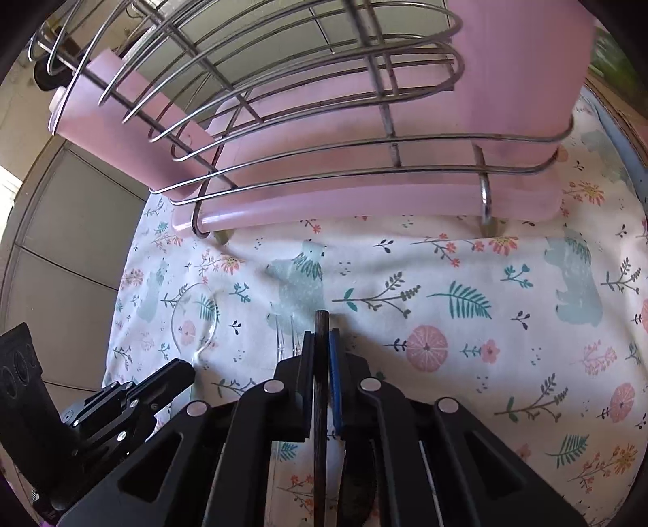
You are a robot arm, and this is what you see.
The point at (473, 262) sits eleven centimetres from the camera.
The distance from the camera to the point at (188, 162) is thirteen centimetres.
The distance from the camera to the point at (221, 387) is fourteen centimetres.
